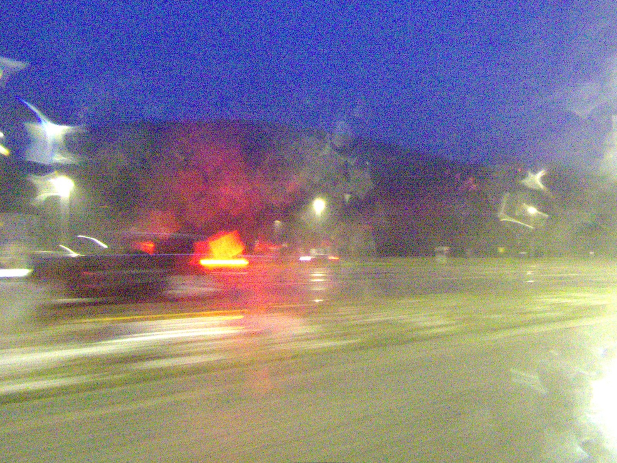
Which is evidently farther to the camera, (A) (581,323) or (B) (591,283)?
(B) (591,283)

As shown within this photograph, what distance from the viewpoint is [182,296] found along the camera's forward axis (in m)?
8.43

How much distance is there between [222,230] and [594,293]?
9.31 m

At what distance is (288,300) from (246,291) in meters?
1.80

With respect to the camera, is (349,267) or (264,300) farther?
(349,267)

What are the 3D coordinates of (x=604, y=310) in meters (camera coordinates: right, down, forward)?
(6.01, 1.54, 7.49)

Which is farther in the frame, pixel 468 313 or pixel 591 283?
pixel 591 283

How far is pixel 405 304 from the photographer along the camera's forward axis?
7520 mm

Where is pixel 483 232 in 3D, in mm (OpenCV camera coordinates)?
(15282, 109, 32599)

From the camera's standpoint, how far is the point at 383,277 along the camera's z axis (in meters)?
13.1

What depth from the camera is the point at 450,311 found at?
6.84 metres

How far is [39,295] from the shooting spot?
710 cm

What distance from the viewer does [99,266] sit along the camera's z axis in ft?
24.6

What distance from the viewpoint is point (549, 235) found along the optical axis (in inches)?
1166

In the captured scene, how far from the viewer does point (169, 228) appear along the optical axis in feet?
27.2

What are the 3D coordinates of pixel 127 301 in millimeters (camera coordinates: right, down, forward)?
(-3672, 1361, 7866)

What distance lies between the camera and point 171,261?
319 inches

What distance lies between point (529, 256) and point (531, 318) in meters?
24.6

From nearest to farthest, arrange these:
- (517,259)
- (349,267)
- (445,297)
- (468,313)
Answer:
1. (468,313)
2. (445,297)
3. (349,267)
4. (517,259)

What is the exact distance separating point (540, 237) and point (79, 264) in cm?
3218

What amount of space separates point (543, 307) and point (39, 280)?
9.76 m

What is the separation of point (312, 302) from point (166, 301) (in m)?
3.08

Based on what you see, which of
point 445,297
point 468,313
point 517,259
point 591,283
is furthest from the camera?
point 517,259
